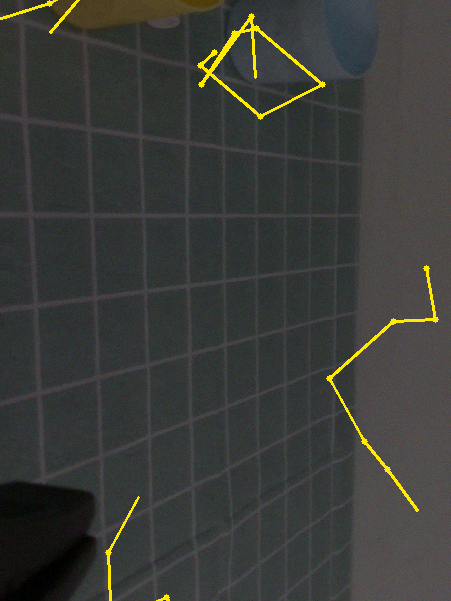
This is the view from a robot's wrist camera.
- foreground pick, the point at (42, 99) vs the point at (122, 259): point at (42, 99)
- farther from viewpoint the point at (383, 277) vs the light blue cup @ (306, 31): point at (383, 277)
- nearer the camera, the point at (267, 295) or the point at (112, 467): point at (112, 467)
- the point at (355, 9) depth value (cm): 42.0
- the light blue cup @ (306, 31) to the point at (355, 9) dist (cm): 7.3
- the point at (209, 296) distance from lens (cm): 43.7
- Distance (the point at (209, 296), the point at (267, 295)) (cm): 7.6
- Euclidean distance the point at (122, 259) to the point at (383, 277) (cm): 32.9
